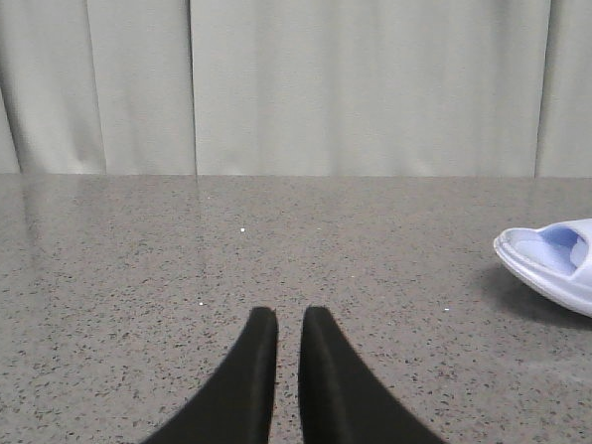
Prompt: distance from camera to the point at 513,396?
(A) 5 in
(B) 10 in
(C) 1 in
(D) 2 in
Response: B

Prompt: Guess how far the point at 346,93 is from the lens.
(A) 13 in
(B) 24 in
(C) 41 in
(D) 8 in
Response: B

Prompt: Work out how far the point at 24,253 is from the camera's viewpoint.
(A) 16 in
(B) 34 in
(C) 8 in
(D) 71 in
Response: A

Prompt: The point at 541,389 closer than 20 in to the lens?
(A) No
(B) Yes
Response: B

